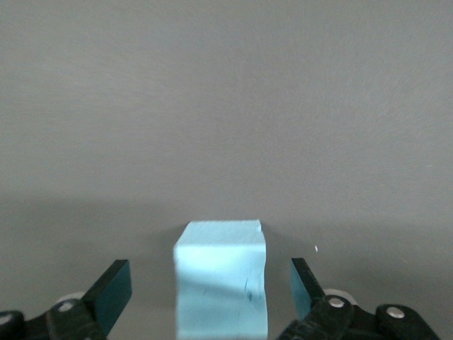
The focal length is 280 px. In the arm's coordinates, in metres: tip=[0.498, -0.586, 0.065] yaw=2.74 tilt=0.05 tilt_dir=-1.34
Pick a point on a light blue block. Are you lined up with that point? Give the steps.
Light blue block: pixel (219, 255)
Where the gripper would land: (213, 267)
Offset right in the image ≈ 0.004 m
Offset up in the image ≈ 0.007 m
Image right, in the arm's axes = (cos(yaw), sin(yaw)) = (cos(2.74), sin(2.74)) = (-0.920, 0.391)
Image up, in the arm's axes = (-sin(yaw), cos(yaw)) = (-0.391, -0.920)
Move = offset right * image right + offset up * image up = 0.004 * (-0.920, 0.391) + 0.007 * (-0.391, -0.920) = (-0.006, -0.005) m
New position = tip + move = (0.498, -0.586) + (-0.006, -0.005) = (0.492, -0.591) m
Distance to move = sqrt((-0.006)^2 + (-0.005)^2) = 0.008 m
Lined up (within 0.02 m)? 0.008 < 0.02, so yes
